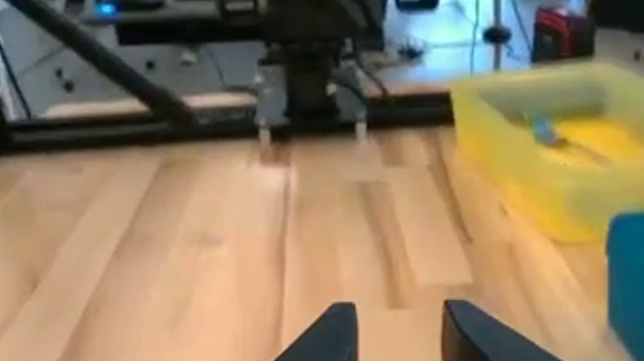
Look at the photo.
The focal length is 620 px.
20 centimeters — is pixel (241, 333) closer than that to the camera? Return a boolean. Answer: False
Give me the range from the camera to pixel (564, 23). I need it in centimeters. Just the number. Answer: 331.8
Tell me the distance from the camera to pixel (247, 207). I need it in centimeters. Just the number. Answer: 55.4
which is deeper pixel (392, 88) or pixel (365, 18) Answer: pixel (392, 88)
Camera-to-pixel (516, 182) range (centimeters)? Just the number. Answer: 51.5
